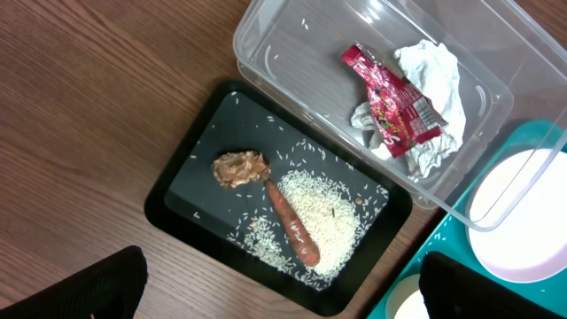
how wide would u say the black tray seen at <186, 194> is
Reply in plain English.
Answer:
The breadth of the black tray seen at <186, 194> is about 27 cm.
